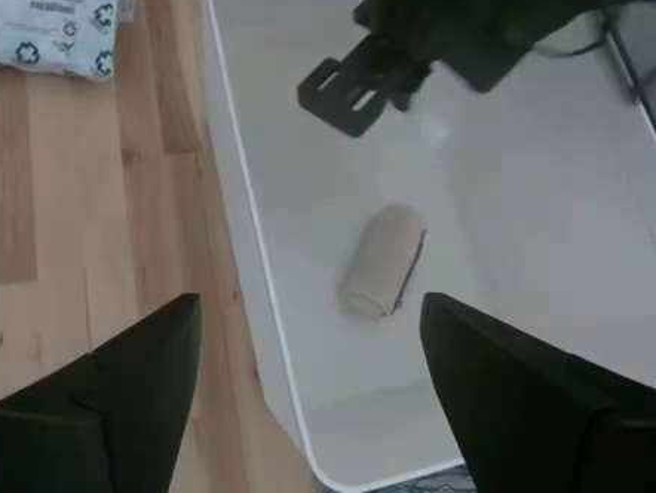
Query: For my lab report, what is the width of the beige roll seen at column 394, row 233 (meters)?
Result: 0.057
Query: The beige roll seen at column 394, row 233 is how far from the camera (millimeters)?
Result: 483
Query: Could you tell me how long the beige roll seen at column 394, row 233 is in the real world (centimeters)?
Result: 12.2
